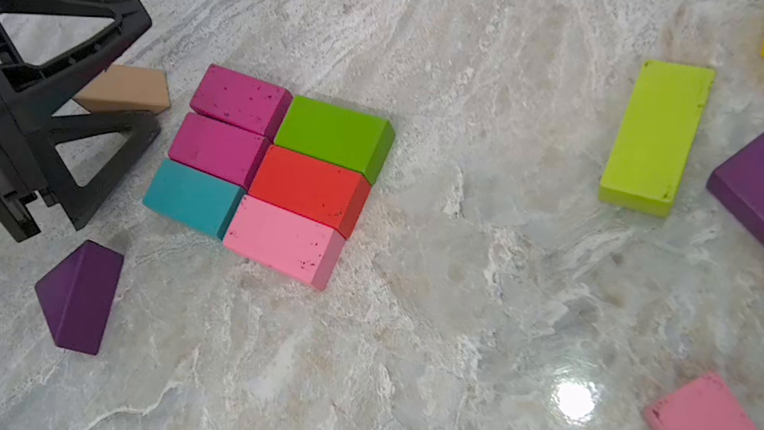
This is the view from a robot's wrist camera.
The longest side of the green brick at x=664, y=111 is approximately 0.063 m.
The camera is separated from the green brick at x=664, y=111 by 0.233 m.
